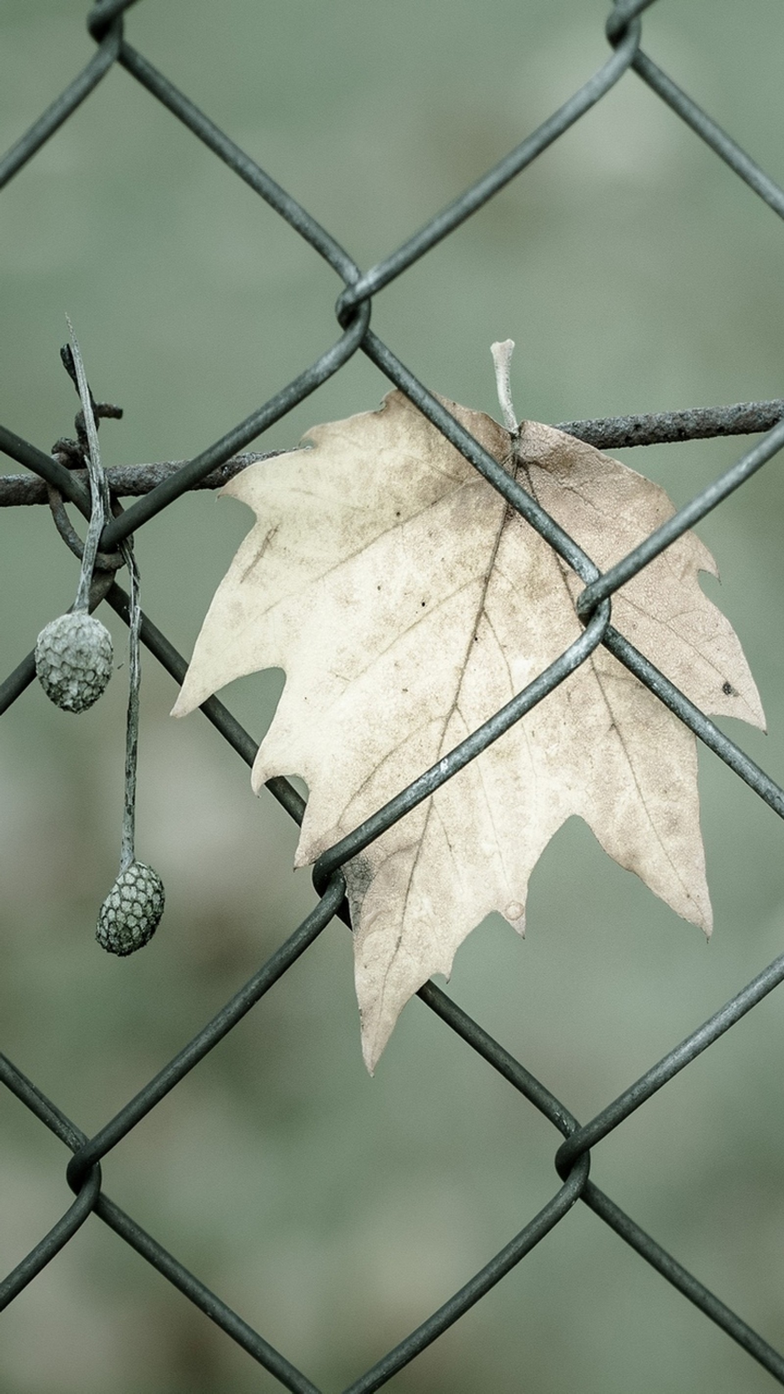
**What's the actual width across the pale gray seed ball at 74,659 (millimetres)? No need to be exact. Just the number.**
10

